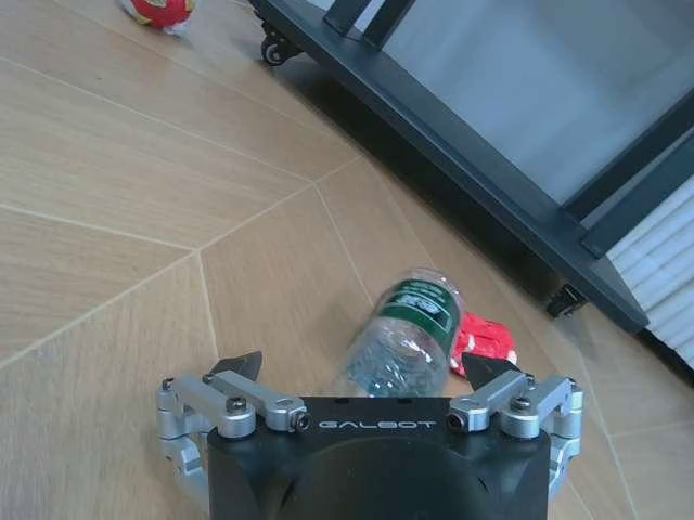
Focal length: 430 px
Question: What is the distance between the camera and pixel (211, 263)?
Answer: From the lens, pixel (211, 263) is about 25.3cm away.

Question: Tell me the distance from the camera to pixel (334, 350).
Answer: The camera is separated from pixel (334, 350) by 26.6cm.

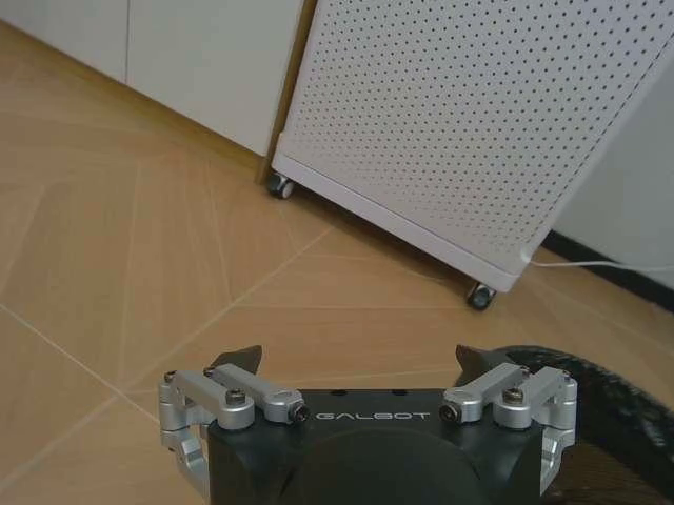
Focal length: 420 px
Question: What is the distance between the camera and pixel (616, 165)?
Answer: From the lens, pixel (616, 165) is about 102.5cm away.

Question: Tell me the distance from the camera to the appliance at (484, 137).
Answer: The camera is separated from the appliance at (484, 137) by 67.6cm.

